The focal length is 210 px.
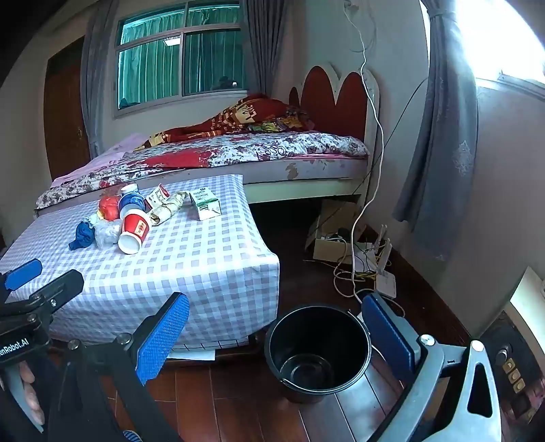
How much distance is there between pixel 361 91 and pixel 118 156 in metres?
1.57

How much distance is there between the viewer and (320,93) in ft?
4.23

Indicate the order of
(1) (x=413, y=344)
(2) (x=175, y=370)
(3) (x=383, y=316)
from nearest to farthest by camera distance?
(1) (x=413, y=344) < (3) (x=383, y=316) < (2) (x=175, y=370)

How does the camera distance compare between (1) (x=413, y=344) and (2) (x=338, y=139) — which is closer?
(1) (x=413, y=344)

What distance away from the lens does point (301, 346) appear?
57.5 cm

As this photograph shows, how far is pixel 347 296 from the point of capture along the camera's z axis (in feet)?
2.68

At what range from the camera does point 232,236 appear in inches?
15.92

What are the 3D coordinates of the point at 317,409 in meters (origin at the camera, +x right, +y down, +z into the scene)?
(0.124, 0.509, 0.438)

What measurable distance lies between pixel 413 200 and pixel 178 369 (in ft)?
3.31

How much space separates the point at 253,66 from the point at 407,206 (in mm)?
2037

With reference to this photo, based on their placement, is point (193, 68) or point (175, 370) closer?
point (175, 370)

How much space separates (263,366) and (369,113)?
122.0 centimetres

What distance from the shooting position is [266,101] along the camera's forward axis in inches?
59.79

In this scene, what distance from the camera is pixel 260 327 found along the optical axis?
460mm

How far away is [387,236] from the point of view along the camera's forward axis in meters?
1.00

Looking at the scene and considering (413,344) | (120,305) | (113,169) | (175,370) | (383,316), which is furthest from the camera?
(113,169)

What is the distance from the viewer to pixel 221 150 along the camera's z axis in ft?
2.75

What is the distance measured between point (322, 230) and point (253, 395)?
3.006 feet

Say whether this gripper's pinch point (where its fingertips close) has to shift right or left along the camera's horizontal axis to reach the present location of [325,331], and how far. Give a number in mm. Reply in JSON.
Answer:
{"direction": "right", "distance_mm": 142}

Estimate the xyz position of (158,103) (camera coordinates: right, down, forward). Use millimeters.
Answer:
(-1258, -1418, 1684)

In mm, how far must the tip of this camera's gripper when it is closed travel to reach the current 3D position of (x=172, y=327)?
67

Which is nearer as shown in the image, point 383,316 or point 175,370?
point 383,316

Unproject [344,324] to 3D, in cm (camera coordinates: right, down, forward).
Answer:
(18.1, 23.2, 48.2)

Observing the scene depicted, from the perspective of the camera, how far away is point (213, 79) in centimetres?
179.1

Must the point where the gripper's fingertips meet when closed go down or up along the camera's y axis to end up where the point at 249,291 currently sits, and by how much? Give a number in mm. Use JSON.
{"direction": "down", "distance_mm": 69}

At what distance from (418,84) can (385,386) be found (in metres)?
1.17

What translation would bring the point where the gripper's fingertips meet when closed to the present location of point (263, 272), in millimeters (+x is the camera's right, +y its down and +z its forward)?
(-19, 30, 231)
